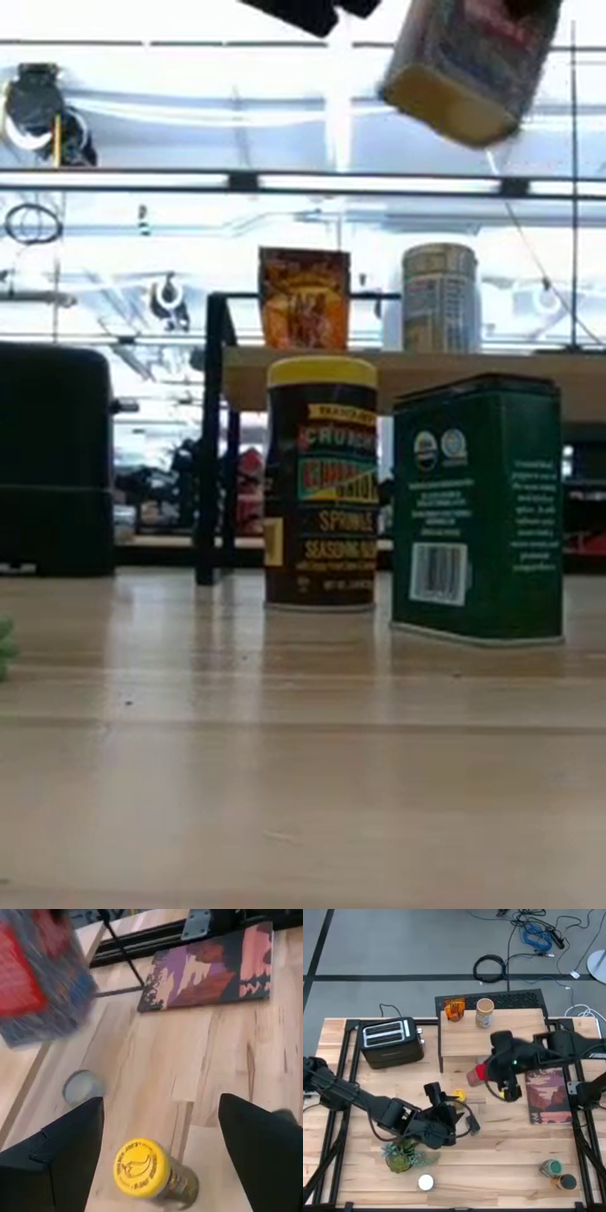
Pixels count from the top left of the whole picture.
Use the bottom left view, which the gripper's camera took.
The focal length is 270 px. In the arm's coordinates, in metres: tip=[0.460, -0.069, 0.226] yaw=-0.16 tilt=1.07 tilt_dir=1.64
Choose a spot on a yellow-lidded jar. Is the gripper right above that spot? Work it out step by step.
Yellow-lidded jar: at (145, 1171)
Going straight down, the gripper lands at: (236, 1210)
Error right in the picture ≈ -0.055 m
Error up in the picture ≈ 0.015 m
Picture right, in the arm's axes = (cos(yaw), sin(yaw)) = (cos(-0.16), sin(-0.16)) = (0.987, -0.159)
Picture up, in the arm's axes = (-sin(yaw), cos(yaw)) = (0.159, 0.987)
Move = error right × picture right + error up × picture up = -0.055 × (0.987, -0.159) + 0.015 × (0.159, 0.987) = (-0.052, 0.024) m
New position = tip + move = (0.460, -0.069) + (-0.052, 0.024) = (0.408, -0.045) m
Length of the move = √((-0.052)² + 0.024²) = 0.057 m
Lined up (within 0.02 m)? 0.057 ≥ 0.02, so no
